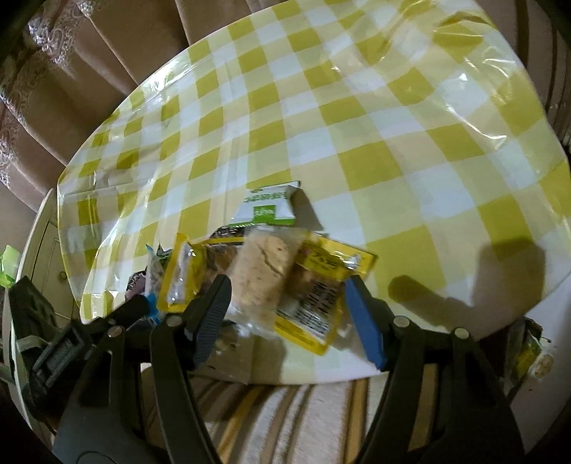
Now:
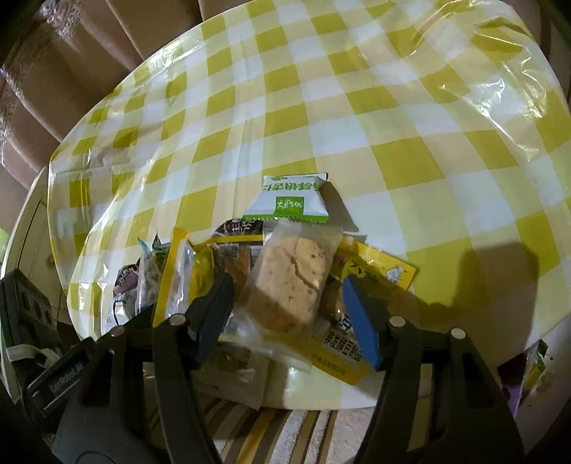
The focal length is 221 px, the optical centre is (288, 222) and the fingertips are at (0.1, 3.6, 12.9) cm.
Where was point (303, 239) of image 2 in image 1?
[272, 237]
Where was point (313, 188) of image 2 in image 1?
[283, 196]
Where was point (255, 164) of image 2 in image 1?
[241, 178]
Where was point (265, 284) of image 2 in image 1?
[241, 268]
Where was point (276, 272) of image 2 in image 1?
[249, 260]
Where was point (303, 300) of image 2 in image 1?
[268, 281]
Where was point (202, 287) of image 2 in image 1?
[197, 273]
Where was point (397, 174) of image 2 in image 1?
[359, 176]
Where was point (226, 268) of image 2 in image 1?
[215, 260]
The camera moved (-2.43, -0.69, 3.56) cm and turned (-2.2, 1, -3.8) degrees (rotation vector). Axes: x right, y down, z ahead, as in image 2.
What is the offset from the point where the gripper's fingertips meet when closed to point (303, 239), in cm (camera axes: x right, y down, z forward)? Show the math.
Same point in image 1: (272, 237)
Lens distortion: small
With the camera's turn undone = (272, 237) rotated by (2.2, -1, 3.8) degrees = (267, 227)
Parallax in x = 267 − 303 = -36 px
Pixels from centre = 267 − 288 = -21 px
Depth = (focal length × move right − pixels from centre × move ahead) ÷ parallax = (221 × (-2.43) − (-21) × 3.56) ÷ (-36) = (-537.03 − (-74.76)) ÷ (-36) = -462.27 ÷ (-36) = 12.8 cm
Right of the camera = (x − centre x) × depth ÷ focal length = (303 − 288) × 12.8 ÷ 221 = 0.9 cm
Down from the camera = (y − centre y) × depth ÷ focal length = (239 − 222) × 12.8 ÷ 221 = 1.0 cm
From the fingertips = (right, down, depth) − fingertips = (0.9, 1.0, 12.8) − (0.1, 3.6, 12.9) = (0.8, -2.6, -0.1) cm
Between the fingers? no
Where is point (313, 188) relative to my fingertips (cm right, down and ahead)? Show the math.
Same point in image 1: (283, 196)
Lens distortion: small
With the camera's turn undone = (283, 196) rotated by (2.2, -1, 3.8) degrees = (281, 187)
Parallax in x = 281 − 313 = -32 px
Pixels from centre = 281 − 288 = -7 px
Depth = (focal length × move right − pixels from centre × move ahead) ÷ parallax = (221 × (-2.43) − (-7) × 3.56) ÷ (-32) = (-537.03 − (-24.92)) ÷ (-32) = -512.11 ÷ (-32) = 16.0 cm
Right of the camera = (x − centre x) × depth ÷ focal length = (313 − 288) × 16.0 ÷ 221 = 1.8 cm
Down from the camera = (y − centre y) × depth ÷ focal length = (188 − 222) × 16.0 ÷ 221 = -2.5 cm
From the fingertips = (right, down, depth) − fingertips = (1.8, -2.5, 16.0) − (0.1, 3.6, 12.9) = (1.7, -6.1, 3.1) cm
Between the fingers? no
